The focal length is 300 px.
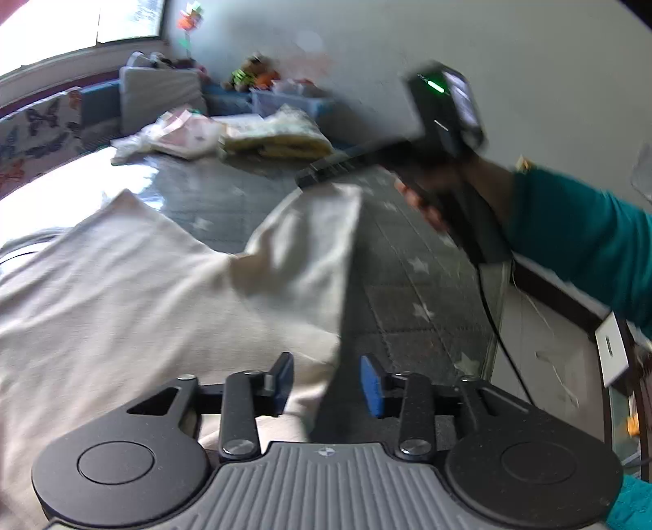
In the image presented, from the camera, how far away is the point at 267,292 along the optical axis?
0.231m

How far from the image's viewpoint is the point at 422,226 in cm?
38.4

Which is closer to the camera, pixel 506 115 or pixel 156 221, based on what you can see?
pixel 156 221

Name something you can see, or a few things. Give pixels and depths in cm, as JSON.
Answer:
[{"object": "grey star-patterned table", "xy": [407, 285], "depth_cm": 28.5}, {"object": "cream garment", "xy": [122, 293], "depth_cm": 20.4}]

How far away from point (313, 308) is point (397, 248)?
14.4 centimetres

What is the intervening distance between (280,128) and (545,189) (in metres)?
0.452

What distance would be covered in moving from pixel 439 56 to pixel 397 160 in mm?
1468

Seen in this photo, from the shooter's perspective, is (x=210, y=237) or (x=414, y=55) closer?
(x=210, y=237)

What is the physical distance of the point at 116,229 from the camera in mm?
255

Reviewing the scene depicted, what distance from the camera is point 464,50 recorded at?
41.02 inches

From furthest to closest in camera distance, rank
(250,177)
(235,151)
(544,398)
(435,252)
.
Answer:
(544,398) > (235,151) > (250,177) > (435,252)

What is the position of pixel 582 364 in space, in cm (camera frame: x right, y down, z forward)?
(141.2, 42.9, 119.8)

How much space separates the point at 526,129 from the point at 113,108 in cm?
230.8

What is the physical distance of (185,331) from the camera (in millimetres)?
191

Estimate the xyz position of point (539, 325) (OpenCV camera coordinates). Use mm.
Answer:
(1157, 209, 1354)

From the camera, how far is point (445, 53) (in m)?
1.099

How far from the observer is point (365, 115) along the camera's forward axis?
149.7cm

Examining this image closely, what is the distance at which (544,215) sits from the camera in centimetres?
22.1
